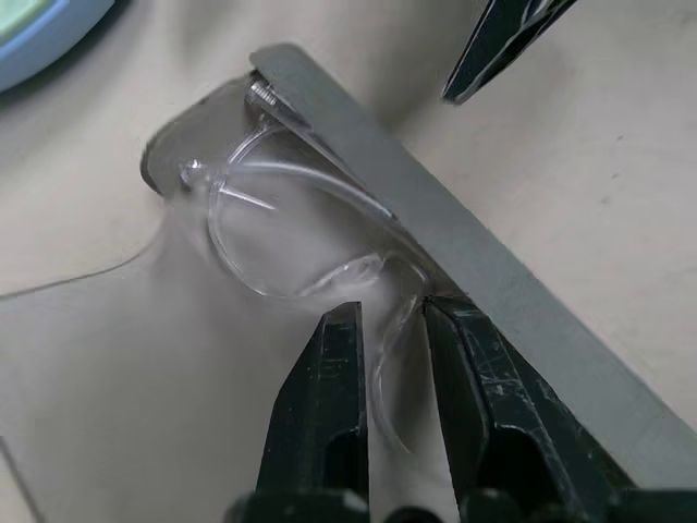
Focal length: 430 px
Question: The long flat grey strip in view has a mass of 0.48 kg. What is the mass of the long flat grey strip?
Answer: The long flat grey strip has a mass of 0.48 kg.

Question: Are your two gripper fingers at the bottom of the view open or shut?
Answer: Open, with a gap between them

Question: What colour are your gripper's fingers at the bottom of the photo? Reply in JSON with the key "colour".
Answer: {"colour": "black"}

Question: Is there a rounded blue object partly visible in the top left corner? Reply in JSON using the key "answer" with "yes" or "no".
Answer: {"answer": "yes"}

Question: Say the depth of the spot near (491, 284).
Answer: ~9.5 cm

